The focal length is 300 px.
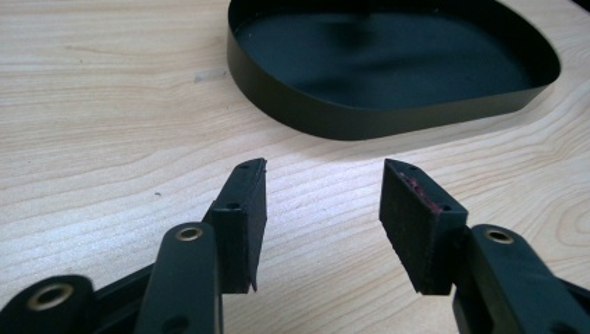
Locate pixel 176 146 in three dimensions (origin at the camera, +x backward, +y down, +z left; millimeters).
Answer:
(-168, -11, 66)

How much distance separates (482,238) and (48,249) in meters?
0.158

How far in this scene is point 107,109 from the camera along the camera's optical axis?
17.1 centimetres

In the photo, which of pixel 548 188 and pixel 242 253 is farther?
pixel 548 188

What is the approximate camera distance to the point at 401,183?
87 millimetres

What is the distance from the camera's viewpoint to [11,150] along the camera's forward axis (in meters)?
0.146

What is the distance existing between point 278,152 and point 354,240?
0.066 metres

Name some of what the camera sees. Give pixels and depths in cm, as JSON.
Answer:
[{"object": "tray", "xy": [361, 118], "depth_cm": 17.9}]

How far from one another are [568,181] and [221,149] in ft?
0.824

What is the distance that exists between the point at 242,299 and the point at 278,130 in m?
0.101

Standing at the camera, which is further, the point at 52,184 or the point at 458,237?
the point at 52,184

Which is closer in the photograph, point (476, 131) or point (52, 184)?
point (52, 184)

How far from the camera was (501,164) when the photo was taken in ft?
0.713

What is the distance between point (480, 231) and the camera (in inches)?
2.64

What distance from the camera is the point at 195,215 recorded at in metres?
0.148

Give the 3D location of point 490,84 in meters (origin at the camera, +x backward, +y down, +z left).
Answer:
(-0.271, -0.075, -0.177)

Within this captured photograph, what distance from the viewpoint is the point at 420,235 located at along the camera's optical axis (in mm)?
76

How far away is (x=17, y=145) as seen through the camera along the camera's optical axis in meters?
0.148
